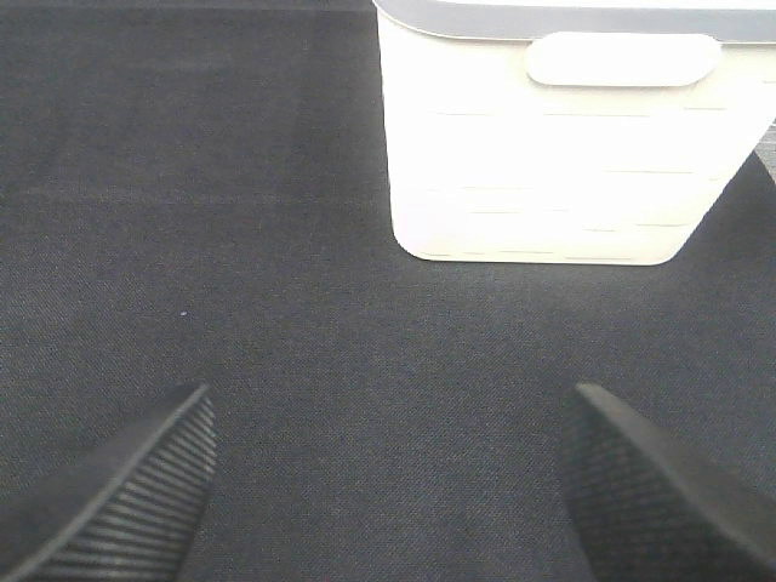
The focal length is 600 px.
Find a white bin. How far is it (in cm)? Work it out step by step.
Position in the image: (570, 146)
Endpoints: (386, 132), (764, 132)
Apparent size = 764 - 386 = 378 px
Real size ≈ 21.0 cm
Distance from the camera = focal length · real size / apparent size = 600 · 21.0 / 378 = 33.3 cm
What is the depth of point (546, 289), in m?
0.439
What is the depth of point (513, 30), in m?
0.283
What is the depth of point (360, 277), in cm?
44.4
